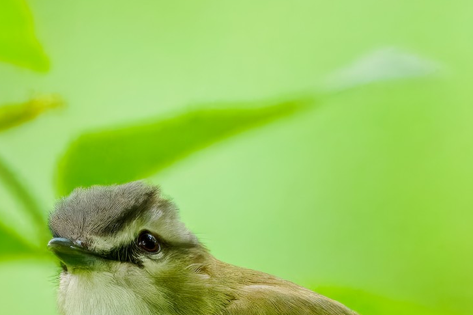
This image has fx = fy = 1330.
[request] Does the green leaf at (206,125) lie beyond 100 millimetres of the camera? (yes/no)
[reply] yes
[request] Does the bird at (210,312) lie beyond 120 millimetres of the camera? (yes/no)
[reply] yes
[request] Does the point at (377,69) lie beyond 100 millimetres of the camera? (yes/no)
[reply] yes
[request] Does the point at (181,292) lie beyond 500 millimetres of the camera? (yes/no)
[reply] no
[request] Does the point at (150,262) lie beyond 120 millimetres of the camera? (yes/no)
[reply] yes
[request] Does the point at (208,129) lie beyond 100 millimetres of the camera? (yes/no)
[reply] yes
